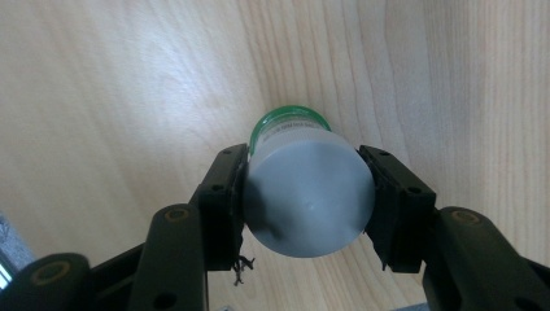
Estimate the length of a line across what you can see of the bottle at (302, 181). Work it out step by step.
True size ≈ 3.8 cm
Edges: (247, 174), (374, 192)
Apparent size = √((374 − 247)² + (192 − 174)²) = 128 px
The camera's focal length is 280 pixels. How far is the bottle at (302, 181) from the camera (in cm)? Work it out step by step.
Distance from the camera = focal length × true size / apparent size = 280 × 3.8 / 128 = 8.3 cm
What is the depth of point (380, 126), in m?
0.156
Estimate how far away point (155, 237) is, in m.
0.062
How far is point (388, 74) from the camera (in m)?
0.146
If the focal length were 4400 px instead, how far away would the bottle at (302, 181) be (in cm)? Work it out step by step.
Distance from the camera = focal length × true size / apparent size = 4400 × 3.8 / 128 = 130.6 cm
